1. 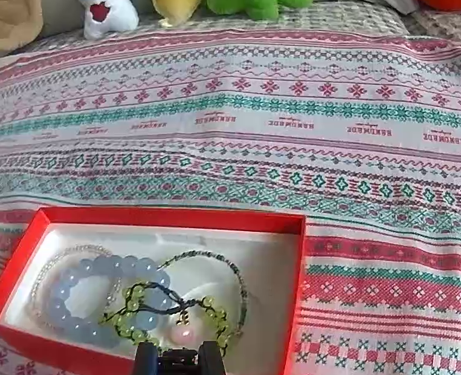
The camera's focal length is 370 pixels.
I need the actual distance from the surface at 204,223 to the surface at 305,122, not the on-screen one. 0.170 m
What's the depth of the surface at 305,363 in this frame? 0.185 m
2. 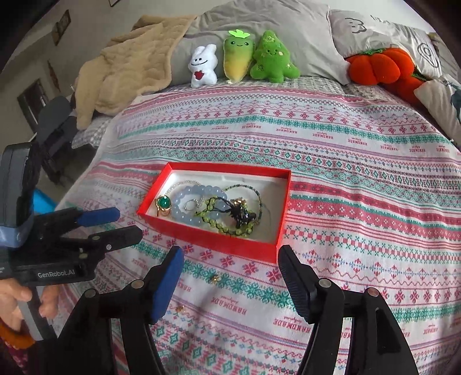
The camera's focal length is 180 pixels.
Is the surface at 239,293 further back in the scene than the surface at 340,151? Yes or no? no
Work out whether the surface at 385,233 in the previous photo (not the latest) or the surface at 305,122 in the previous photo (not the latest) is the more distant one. the surface at 305,122 in the previous photo (not the latest)
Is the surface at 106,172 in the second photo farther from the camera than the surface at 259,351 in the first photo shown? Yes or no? yes
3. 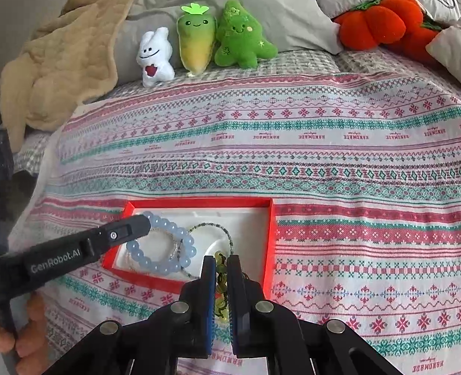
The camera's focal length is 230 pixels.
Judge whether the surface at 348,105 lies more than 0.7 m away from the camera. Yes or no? no
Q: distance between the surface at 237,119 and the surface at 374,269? 0.305 m
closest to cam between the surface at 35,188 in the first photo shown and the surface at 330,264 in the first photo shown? the surface at 330,264 in the first photo shown
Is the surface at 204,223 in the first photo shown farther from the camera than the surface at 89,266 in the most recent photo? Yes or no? no
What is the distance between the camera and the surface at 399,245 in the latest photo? 0.198 m
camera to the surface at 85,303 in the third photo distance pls 0.235 m
